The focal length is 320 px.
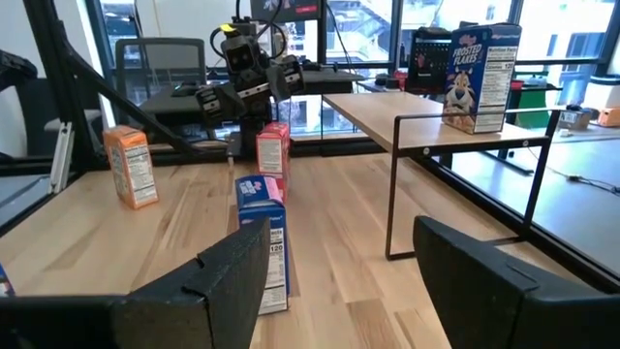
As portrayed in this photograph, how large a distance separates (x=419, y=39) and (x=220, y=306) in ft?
7.92

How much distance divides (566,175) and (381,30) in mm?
2275

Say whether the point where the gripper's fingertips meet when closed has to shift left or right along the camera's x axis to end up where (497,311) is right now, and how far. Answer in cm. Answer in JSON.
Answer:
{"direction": "right", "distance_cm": 2.7}

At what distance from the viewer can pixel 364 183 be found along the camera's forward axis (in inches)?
24.25

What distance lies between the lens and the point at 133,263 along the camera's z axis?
0.39 metres

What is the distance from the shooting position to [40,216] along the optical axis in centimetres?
50.0

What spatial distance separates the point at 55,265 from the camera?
390 mm

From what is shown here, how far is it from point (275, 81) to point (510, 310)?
1.615ft

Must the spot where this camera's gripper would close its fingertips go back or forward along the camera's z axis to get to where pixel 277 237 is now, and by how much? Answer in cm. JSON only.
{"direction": "forward", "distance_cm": 17.3}

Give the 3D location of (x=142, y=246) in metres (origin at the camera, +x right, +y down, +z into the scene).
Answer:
(-0.236, 0.098, 0.424)

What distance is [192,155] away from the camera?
71.9 centimetres

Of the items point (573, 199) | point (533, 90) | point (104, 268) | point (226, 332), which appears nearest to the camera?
point (226, 332)

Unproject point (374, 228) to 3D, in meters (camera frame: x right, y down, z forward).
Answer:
(0.086, 0.080, 0.465)

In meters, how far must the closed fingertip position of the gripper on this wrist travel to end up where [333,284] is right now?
0.27

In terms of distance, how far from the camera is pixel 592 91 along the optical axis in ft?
14.40

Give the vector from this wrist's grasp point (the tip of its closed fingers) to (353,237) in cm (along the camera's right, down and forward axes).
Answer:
(4.1, 7.1, 33.5)

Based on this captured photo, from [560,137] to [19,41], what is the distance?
19.075 feet

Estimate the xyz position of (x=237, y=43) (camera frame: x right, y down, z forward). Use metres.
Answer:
(-0.130, -0.216, 0.517)

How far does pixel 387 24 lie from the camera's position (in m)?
3.36

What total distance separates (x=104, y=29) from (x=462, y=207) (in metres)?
3.54

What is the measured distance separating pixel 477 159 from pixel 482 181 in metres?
0.62

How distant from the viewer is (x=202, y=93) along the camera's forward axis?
0.52 metres

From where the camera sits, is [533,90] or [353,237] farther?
[533,90]

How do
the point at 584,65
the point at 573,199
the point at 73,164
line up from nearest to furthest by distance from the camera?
the point at 73,164 → the point at 573,199 → the point at 584,65

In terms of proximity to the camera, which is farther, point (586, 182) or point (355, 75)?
point (586, 182)

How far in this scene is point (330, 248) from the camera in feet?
1.38

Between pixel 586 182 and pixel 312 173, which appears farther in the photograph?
pixel 586 182
